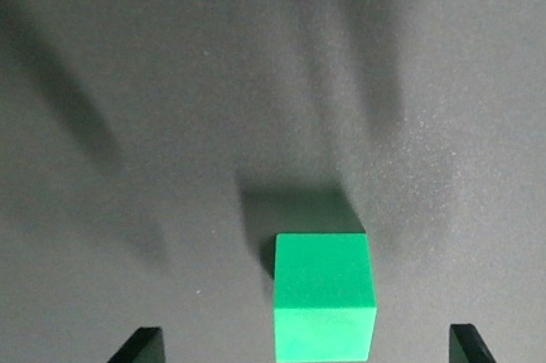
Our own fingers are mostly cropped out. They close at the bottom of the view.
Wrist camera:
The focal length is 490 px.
<question>Please report the distance between the lens and the green cube @ (324, 298).</question>
<answer>About 16.7 cm</answer>
<question>Is the robot's tool lined up with the green cube @ (324, 298), allowing 5 cm of error?</question>
<answer>Yes</answer>
